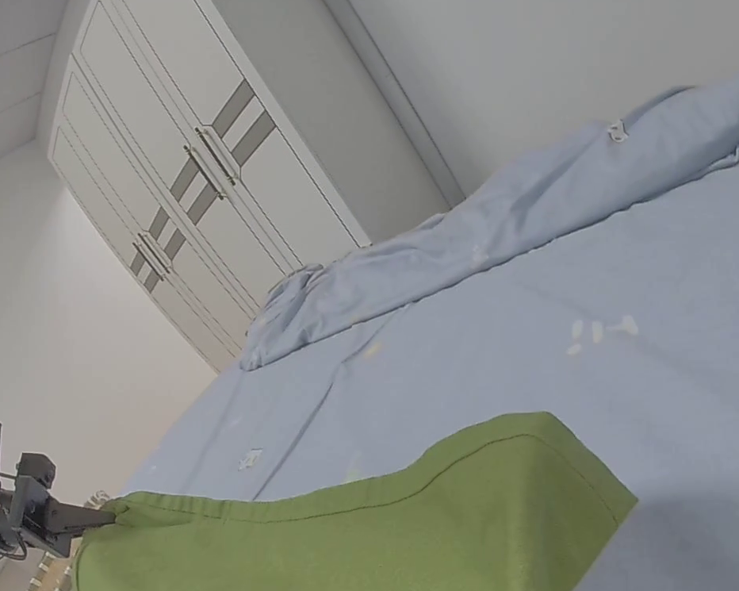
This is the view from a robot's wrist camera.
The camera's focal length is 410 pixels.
the surface at 554,323 depth estimate = 0.28 metres
range to the surface at 268,220 = 1.53 metres
the surface at 350,107 → the surface at 554,323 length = 1.37 metres
the surface at 350,107 depth from viewpoint = 1.46 metres
distance camera to the surface at 335,179 = 1.31 metres
the surface at 644,228 camera range = 0.33 metres
